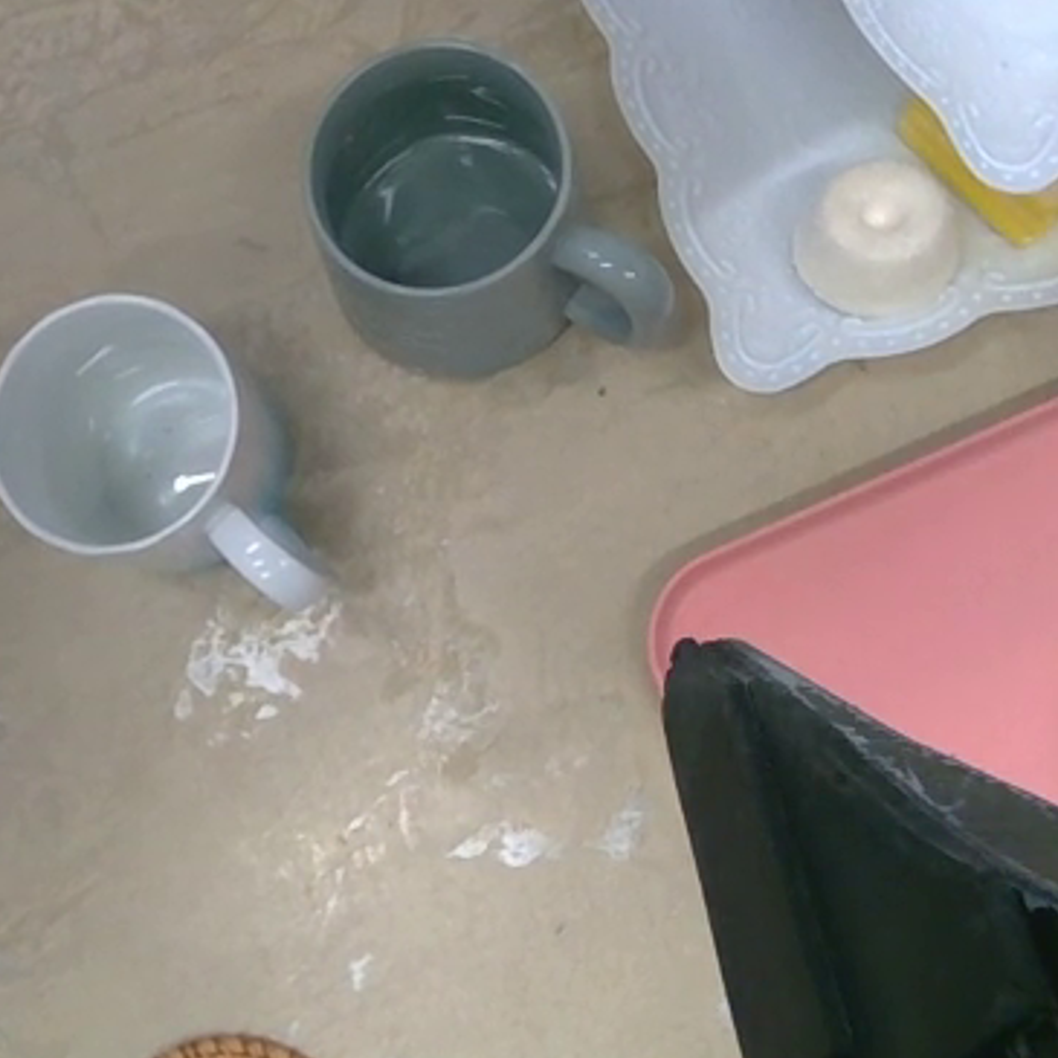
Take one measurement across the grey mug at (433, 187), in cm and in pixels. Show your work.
Physical size ≈ 11.6 cm
Opposite edges: (357, 76), (541, 346)
Size in the image = √((541 − 357)² + (346 − 76)²) = 327 px
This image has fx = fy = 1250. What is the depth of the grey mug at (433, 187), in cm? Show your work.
Depth = focal length × physical size / size in the image = 1250 × 11.6 / 327 = 44.3 cm
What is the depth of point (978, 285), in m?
0.444
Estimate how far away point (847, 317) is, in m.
0.451
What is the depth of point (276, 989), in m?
0.451
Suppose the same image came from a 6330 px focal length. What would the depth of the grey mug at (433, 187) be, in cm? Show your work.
Depth = focal length × physical size / size in the image = 6330 × 11.6 / 327 = 224.6 cm
